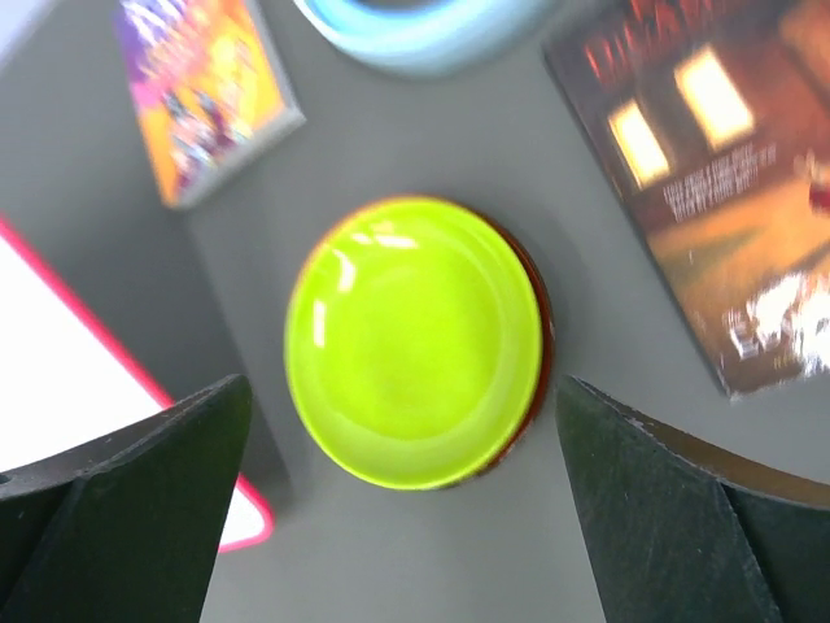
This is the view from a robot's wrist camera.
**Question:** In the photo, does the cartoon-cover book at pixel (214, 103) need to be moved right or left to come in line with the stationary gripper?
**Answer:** right

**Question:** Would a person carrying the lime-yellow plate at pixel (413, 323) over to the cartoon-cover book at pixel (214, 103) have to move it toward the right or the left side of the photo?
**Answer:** left

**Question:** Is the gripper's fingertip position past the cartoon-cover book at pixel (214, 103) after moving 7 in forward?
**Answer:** no

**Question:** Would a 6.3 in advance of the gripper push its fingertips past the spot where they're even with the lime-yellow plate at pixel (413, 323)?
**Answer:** yes

